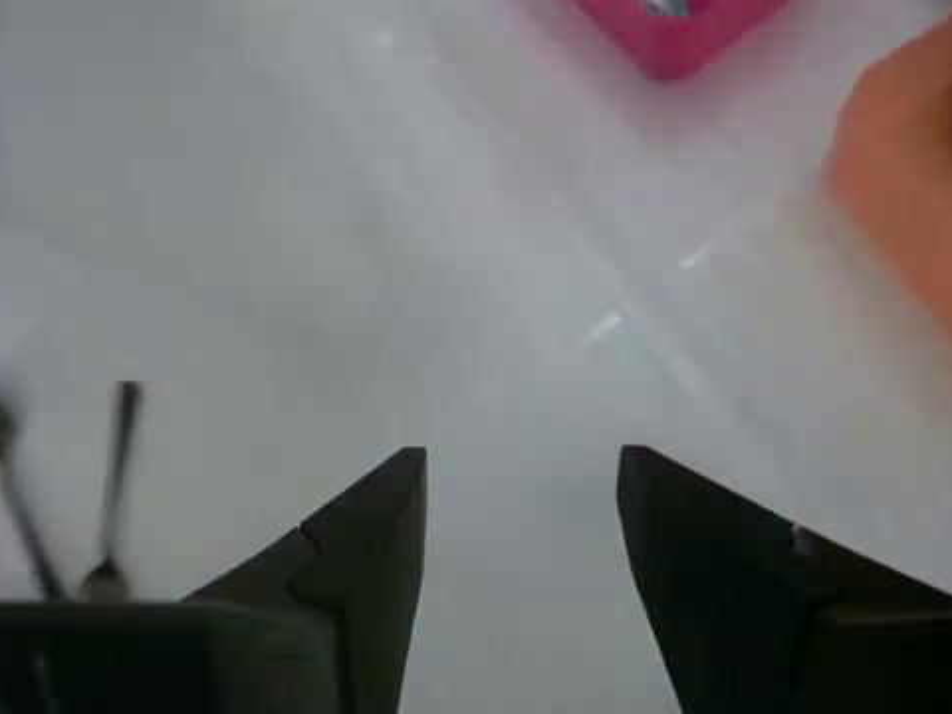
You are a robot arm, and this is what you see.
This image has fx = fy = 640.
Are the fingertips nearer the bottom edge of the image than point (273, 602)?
No.

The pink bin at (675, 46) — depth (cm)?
I'd say 32.8 centimetres.

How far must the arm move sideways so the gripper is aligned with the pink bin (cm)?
Something like 10.0 centimetres to the right.

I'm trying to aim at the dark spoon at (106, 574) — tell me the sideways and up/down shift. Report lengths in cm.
Needs 23.7 centimetres to the left and 21.5 centimetres down to point at the dark spoon at (106, 574).

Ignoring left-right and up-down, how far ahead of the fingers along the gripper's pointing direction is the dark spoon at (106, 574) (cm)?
It's 23.7 centimetres.

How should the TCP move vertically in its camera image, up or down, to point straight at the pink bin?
Up in the wrist-cam view.

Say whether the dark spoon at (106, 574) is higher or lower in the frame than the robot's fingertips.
In the frame, the dark spoon at (106, 574) appears lower than the robot's fingertips.

